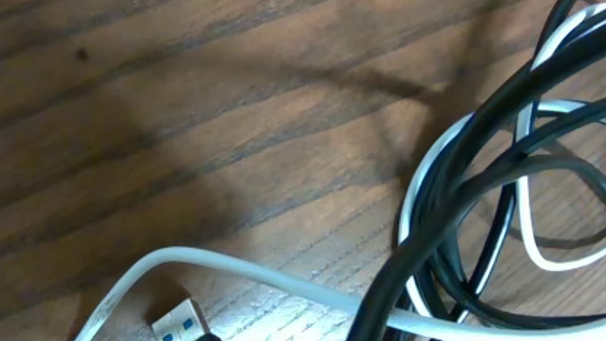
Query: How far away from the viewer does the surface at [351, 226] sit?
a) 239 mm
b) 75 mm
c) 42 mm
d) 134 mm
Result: d
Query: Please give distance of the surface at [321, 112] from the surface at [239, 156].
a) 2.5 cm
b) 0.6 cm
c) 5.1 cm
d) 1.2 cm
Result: a
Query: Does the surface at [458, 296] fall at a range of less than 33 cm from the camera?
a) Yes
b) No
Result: a
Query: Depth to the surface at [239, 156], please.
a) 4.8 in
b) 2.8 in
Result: a
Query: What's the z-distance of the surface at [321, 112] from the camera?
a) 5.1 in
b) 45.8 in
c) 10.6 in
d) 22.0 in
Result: a
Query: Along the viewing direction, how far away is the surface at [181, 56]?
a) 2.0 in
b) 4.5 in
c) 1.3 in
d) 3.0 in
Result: b
